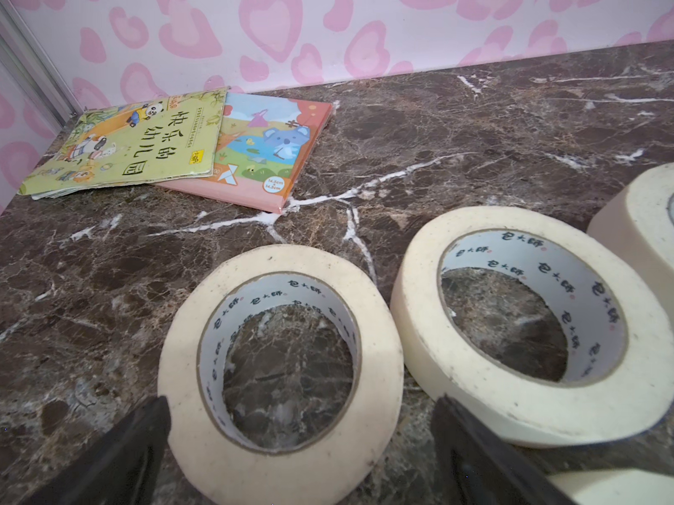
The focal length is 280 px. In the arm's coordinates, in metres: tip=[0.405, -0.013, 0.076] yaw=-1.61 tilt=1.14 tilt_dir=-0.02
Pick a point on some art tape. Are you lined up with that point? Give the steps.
Art tape: pixel (632, 486)
Where the gripper would land if lowered vertically: (307, 438)
Offset right in the image: about 0.117 m
Offset up in the image: about -0.019 m
Image right, in the arm's axes = (cos(yaw), sin(yaw)) = (cos(-1.61), sin(-1.61)) = (-0.039, -0.999)
Image up, in the arm's axes = (-sin(yaw), cos(yaw)) = (0.999, -0.039)
Move = offset right * image right + offset up * image up = 0.117 * (-0.039, -0.999) + (-0.019) * (0.999, -0.039) = (-0.024, -0.116) m
New position = tip + move = (0.405, -0.013) + (-0.024, -0.116) = (0.381, -0.129) m
Length of the move = sqrt((-0.024)^2 + (-0.116)^2) = 0.118 m
Lined up (within 0.02 m)? 0.118 >= 0.02, so no
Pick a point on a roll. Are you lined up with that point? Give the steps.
Roll: pixel (239, 472)
Where the gripper would land if lowered vertically: (307, 438)
Offset right in the image: about -0.025 m
Offset up in the image: about -0.014 m
Image right, in the arm's axes = (cos(yaw), sin(yaw)) = (cos(-1.61), sin(-1.61)) = (-0.039, -0.999)
Image up, in the arm's axes = (-sin(yaw), cos(yaw)) = (0.999, -0.039)
Move = offset right * image right + offset up * image up = -0.025 * (-0.039, -0.999) + (-0.014) * (0.999, -0.039) = (-0.013, 0.026) m
New position = tip + move = (0.405, -0.013) + (-0.013, 0.026) = (0.392, 0.013) m
Length of the move = sqrt((-0.013)^2 + 0.026^2) = 0.029 m
Lined up (within 0.02 m)? 0.029 >= 0.02, so no
